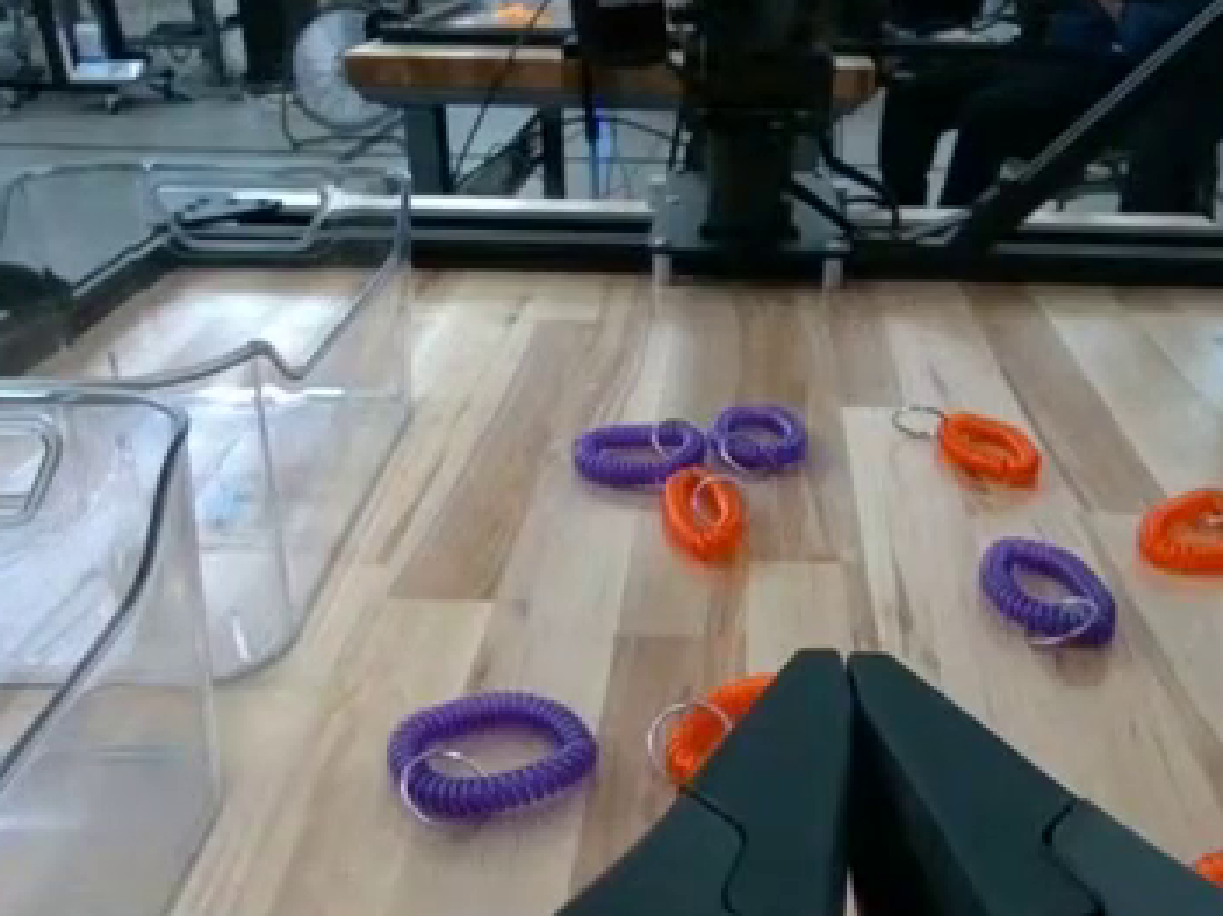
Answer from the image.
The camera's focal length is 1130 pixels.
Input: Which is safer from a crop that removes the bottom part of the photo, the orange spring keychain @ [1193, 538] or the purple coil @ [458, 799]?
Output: the orange spring keychain
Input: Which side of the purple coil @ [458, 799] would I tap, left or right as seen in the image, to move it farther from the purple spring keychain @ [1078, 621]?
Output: right
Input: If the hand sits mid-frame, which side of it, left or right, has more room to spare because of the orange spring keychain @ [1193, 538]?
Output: left
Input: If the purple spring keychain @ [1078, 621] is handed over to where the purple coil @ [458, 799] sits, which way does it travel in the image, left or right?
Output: left
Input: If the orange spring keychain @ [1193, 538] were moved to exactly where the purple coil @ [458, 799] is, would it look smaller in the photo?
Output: no
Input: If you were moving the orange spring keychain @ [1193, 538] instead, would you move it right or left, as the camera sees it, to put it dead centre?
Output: left
